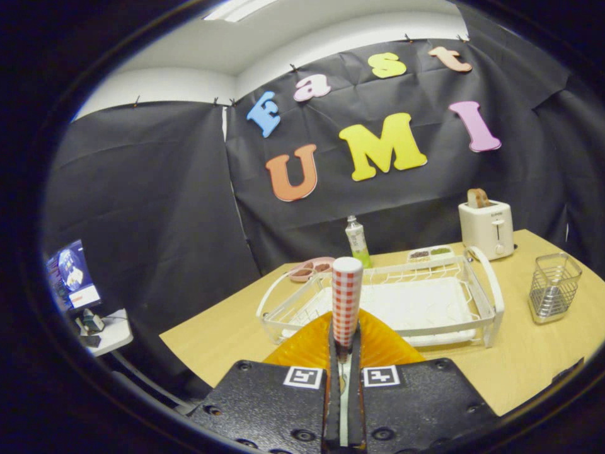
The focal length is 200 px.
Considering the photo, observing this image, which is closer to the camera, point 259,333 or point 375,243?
point 259,333

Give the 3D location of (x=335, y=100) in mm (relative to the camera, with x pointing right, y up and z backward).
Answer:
(124, 740, -833)

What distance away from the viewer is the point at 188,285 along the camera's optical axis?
0.89 meters

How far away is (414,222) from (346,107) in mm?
716

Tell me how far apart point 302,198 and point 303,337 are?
936mm

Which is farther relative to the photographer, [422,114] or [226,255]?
[226,255]

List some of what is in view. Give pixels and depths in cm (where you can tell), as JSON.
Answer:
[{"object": "spoon", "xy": [347, 294], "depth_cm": 8.6}, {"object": "white dish rack", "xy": [486, 297]}, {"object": "orange ribbed plate", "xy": [385, 343], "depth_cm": 8.3}, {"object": "screen", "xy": [71, 278]}, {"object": "wire basket", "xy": [554, 287]}, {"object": "clear bottle", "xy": [356, 240]}]

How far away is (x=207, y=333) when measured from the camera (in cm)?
43.3

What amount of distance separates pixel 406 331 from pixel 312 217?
83.4 centimetres

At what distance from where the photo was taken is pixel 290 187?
1.03m

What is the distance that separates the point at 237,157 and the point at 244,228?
51.9 cm

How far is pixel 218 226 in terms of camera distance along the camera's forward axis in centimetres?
110.0

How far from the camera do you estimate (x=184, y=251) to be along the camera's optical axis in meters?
0.92

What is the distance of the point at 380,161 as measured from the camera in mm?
790

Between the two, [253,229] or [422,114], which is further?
[253,229]

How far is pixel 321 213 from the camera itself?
0.97 m

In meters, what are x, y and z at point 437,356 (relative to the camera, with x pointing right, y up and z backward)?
(0.166, -0.202, -0.168)

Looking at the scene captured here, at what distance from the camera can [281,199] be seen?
1070mm
